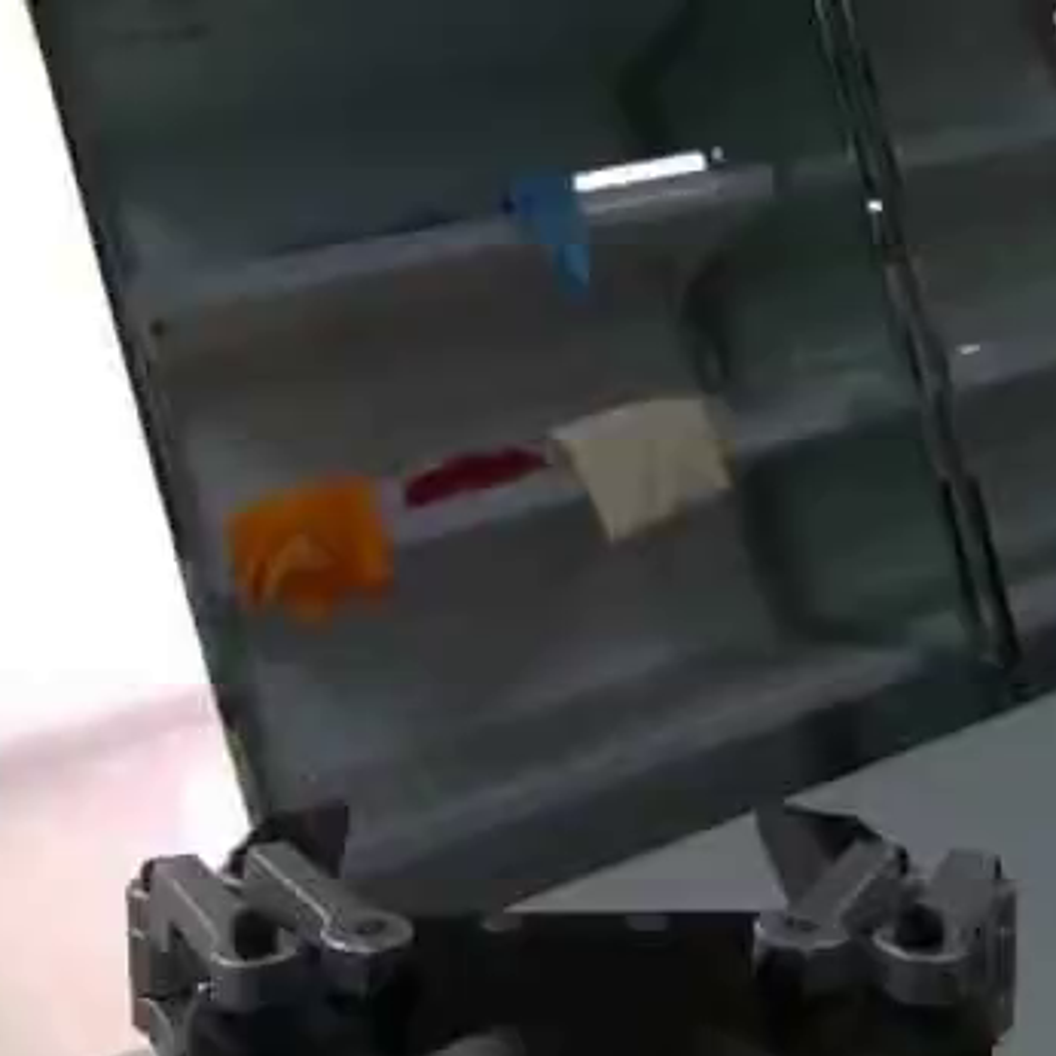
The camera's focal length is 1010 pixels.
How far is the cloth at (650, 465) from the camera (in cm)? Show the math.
Physical span: about 15.4 cm
Edge pixels: (623, 406), (672, 514)
Apparent span = sqrt((672 - 623)^2 + (514 - 406)^2) = 119 px
Depth = focal length * physical span / apparent span = 1010 * 15.4 / 119 = 130.7 cm
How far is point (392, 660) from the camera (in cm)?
156.7
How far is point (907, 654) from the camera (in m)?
1.41
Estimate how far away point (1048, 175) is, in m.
1.76
